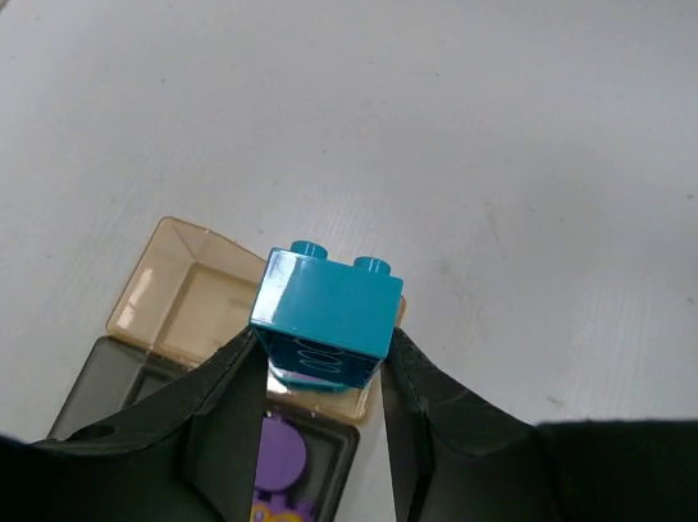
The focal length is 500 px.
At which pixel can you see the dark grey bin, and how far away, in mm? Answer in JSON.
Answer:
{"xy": [122, 397], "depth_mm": 320}

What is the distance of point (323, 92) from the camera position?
1.398 feet

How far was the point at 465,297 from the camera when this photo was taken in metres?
0.36

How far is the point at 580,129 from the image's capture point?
0.42 metres

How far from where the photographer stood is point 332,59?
440mm

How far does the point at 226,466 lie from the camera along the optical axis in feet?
0.30

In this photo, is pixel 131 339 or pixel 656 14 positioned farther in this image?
pixel 656 14

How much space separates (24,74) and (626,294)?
0.52 meters

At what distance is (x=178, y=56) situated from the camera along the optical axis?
434mm

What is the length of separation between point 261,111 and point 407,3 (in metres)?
0.18

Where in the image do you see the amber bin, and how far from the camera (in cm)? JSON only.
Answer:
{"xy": [178, 289], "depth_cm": 35.5}

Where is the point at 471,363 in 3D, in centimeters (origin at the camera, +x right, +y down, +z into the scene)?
(8.6, 7.2, 34.8)

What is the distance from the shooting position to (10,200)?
0.38m

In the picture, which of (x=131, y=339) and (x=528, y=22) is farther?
(x=528, y=22)

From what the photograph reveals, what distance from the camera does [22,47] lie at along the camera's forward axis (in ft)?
1.41

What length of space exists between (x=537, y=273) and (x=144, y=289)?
0.903 feet

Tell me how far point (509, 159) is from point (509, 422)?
1.197 ft

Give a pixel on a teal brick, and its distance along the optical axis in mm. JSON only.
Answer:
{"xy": [327, 315], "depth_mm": 109}

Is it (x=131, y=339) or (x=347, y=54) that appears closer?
(x=131, y=339)

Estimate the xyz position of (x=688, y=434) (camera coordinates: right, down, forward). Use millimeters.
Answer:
(22, 11, 33)
